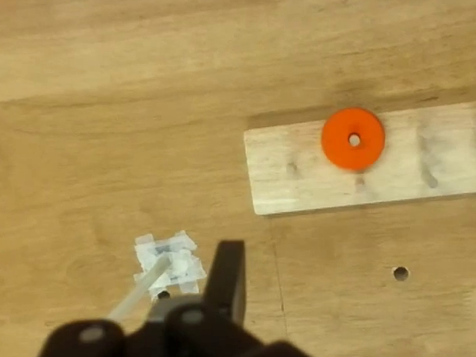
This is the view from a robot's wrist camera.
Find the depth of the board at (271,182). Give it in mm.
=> 352
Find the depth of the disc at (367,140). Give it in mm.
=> 334
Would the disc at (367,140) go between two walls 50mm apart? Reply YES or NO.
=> YES.
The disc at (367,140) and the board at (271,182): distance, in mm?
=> 65
